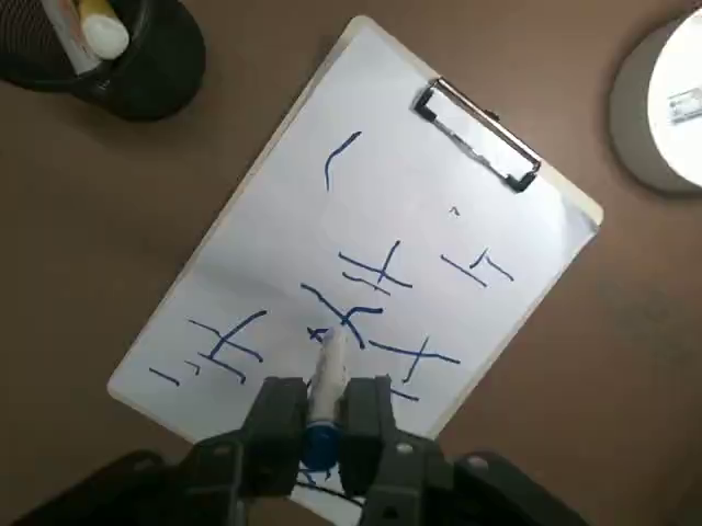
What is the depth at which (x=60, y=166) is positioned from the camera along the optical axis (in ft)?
0.89

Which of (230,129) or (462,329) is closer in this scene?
(230,129)

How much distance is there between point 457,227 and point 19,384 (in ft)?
1.06

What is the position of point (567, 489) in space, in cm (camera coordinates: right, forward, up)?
(17.2, 34.0, -18.0)

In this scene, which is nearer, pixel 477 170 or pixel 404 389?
pixel 477 170

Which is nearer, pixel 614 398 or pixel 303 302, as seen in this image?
pixel 303 302

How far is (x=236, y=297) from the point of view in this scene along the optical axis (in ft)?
0.96

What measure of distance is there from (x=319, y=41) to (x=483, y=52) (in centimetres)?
10.9

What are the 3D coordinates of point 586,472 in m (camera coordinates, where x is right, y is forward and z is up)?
(0.187, 0.339, -0.166)

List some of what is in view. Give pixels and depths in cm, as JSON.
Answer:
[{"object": "clip", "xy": [477, 134], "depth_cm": 28.5}, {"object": "blue pen", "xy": [327, 378], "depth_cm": 15.6}]

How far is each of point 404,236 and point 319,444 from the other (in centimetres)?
19.4

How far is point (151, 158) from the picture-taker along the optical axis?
0.904 ft

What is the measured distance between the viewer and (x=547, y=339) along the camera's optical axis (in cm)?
31.7

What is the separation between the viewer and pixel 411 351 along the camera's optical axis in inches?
12.15

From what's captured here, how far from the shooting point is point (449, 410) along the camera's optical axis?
31.9 centimetres

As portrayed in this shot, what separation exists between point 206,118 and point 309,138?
6.8 cm

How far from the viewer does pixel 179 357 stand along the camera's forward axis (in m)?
0.30

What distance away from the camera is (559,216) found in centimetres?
30.0
